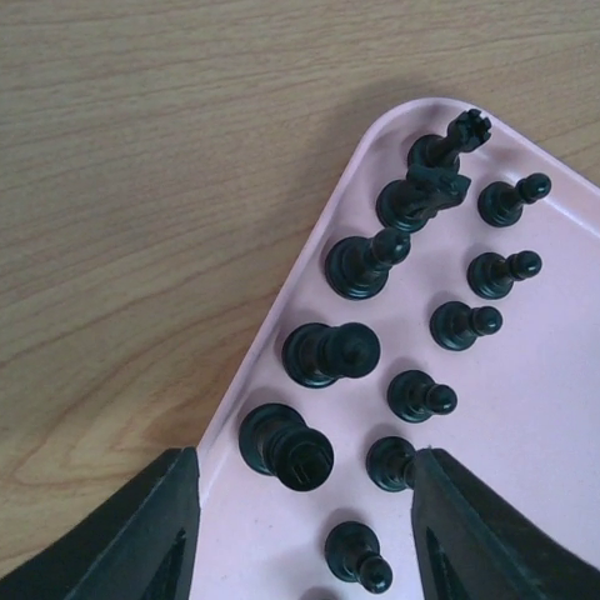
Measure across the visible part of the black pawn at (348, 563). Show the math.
True size ≈ 1.4 cm
Edges: (332, 571), (378, 550)
Apparent size = √((378 - 332)² + (571 - 550)²) = 51 px
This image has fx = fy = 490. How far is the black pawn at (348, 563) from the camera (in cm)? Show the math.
Depth = focal length × true size / apparent size = 490 × 1.4 / 51 = 13.5 cm
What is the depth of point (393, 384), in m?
0.147
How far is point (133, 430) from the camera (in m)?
0.132
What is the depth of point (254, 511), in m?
0.134
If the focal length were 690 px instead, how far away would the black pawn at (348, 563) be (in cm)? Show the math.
Depth = focal length × true size / apparent size = 690 × 1.4 / 51 = 18.9 cm
